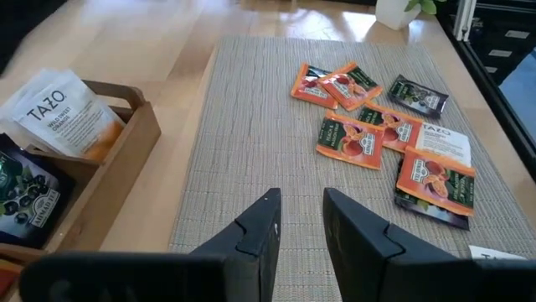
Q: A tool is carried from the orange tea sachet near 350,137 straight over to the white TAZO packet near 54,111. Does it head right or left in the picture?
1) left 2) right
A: 1
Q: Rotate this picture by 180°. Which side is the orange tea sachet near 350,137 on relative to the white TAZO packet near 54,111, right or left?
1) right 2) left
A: 2
